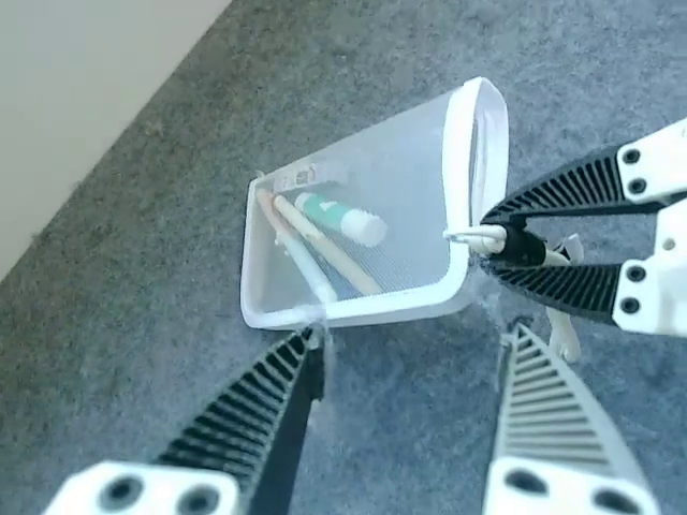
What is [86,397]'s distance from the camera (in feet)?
1.32

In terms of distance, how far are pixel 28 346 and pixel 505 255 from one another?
433mm

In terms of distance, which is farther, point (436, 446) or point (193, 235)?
point (193, 235)

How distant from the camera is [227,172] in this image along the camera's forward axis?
0.44 meters

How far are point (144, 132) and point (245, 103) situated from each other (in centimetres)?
11.3

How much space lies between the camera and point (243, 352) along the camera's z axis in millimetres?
373

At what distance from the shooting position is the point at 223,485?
0.247 feet

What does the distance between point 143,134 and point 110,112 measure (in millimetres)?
39

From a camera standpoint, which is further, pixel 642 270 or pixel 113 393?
pixel 113 393

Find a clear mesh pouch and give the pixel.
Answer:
(397, 177)

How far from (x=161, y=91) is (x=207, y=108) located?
6.9 centimetres

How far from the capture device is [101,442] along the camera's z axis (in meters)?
0.39

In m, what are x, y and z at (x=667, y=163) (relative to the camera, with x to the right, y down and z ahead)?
(0.108, -0.031, 0.162)

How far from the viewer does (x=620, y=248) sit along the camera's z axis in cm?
31.6

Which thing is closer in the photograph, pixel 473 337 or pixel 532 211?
pixel 532 211

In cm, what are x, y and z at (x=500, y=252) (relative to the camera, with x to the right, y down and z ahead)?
(6.7, -0.2, 20.7)

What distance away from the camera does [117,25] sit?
447mm

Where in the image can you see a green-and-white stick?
(341, 218)

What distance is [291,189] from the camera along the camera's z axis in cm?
38.6
